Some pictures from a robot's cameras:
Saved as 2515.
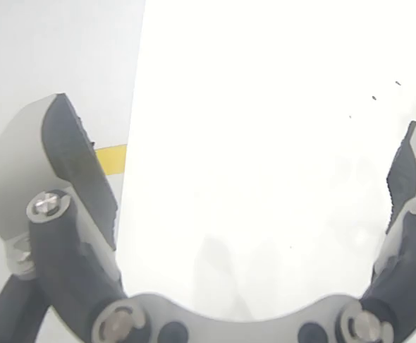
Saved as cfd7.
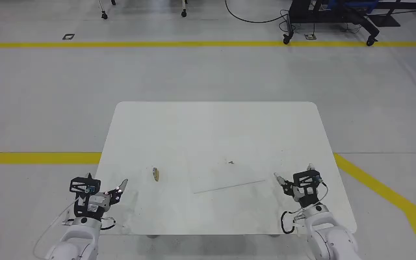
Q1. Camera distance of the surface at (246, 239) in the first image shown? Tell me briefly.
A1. Looks like 23.6 cm.

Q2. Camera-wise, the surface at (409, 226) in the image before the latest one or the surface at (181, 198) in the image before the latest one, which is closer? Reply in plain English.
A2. The surface at (409, 226) in the image before the latest one, it seems.

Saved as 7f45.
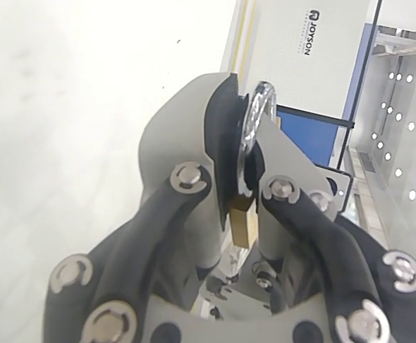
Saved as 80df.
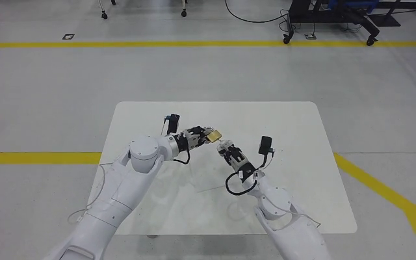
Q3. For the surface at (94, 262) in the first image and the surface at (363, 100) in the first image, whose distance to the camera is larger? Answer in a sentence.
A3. The surface at (363, 100) in the first image is the more distant one.

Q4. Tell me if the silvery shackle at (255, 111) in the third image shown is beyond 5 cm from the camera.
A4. yes

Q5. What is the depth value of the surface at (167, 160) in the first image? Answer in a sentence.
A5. The depth is 27.8 cm.

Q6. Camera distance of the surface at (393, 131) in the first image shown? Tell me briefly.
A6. 22.9 cm.

